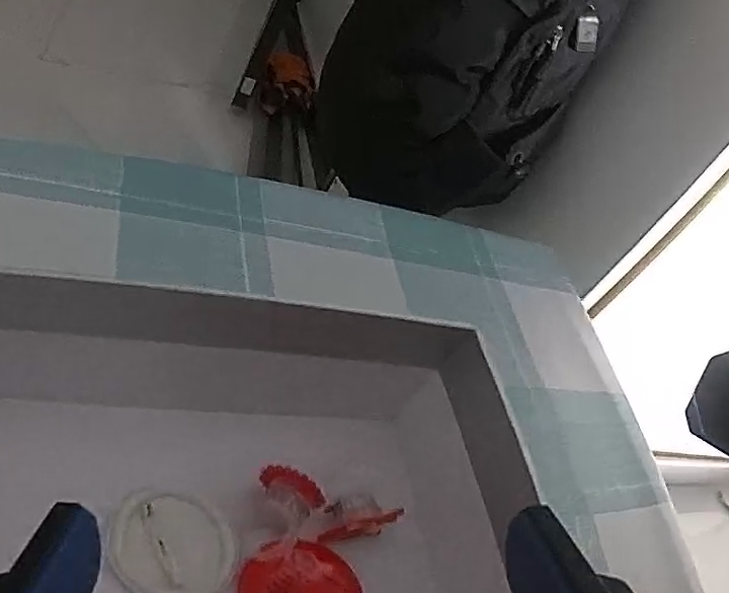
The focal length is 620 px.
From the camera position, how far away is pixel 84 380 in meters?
0.183

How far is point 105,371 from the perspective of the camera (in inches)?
7.23

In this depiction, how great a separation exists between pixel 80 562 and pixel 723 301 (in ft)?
2.038

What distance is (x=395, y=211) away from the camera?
362 millimetres

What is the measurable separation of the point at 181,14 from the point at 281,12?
1.405ft

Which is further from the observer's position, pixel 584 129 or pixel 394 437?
pixel 584 129

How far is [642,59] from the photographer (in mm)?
472

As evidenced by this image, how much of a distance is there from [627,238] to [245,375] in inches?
15.12

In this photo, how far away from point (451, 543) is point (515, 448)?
0.148ft

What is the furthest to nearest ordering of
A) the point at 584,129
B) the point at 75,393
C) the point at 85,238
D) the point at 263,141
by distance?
the point at 263,141
the point at 584,129
the point at 85,238
the point at 75,393

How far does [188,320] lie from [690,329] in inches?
22.20

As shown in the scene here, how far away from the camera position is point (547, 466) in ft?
0.920

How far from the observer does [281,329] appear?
192 mm

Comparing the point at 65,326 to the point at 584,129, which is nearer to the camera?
the point at 65,326

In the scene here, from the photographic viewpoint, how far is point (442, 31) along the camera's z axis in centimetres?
48.0

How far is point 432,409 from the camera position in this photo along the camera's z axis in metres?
0.230

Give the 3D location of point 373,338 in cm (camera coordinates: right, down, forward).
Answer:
(0.3, 1.4, 20.6)

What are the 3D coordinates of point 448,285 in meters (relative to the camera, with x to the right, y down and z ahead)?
(0.045, -0.006, 0.337)

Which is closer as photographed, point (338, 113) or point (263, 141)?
point (338, 113)

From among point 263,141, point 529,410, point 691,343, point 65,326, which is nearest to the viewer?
point 65,326

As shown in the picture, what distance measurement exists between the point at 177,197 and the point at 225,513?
0.159 meters

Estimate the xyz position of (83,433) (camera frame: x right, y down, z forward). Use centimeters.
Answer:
(-9.1, 4.4, 18.6)

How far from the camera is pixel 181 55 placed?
3.992 ft
